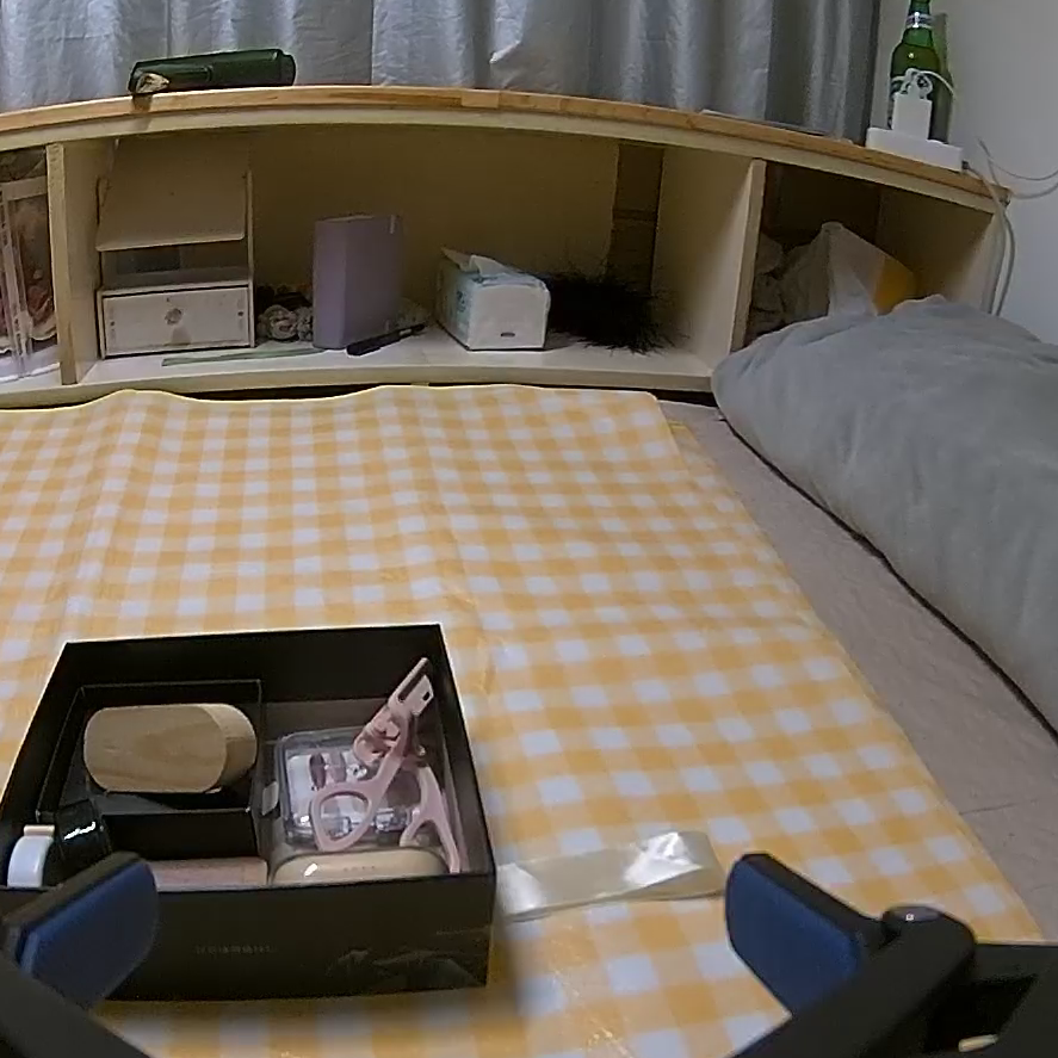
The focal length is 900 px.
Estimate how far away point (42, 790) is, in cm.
36.8
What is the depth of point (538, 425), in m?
0.803
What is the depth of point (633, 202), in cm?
101.9
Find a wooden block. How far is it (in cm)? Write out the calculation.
Position in the image: (174, 748)
Edge pixels: (169, 704), (169, 792)
Size in the image = 792 - 704 = 88 px
Real size ≈ 4.0 cm
Depth = focal length · real size / size in the image = 900 · 4.0 / 88 = 40.9 cm
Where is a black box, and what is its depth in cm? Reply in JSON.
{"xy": [359, 936], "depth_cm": 31.9}
